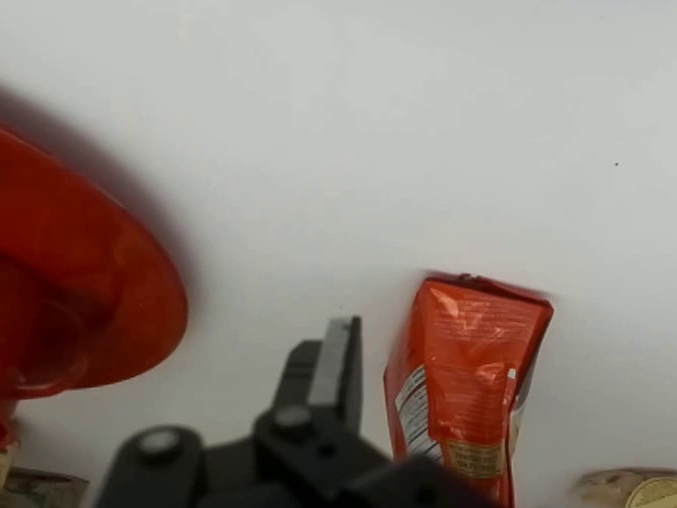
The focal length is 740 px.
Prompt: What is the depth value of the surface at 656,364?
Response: 42.0 centimeters

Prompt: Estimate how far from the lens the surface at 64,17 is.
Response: 28.7 centimeters

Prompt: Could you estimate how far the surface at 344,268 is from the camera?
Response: 38.5 centimeters

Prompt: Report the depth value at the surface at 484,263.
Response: 36.7 centimeters

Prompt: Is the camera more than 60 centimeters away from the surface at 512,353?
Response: no

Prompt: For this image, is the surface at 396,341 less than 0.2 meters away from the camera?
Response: no

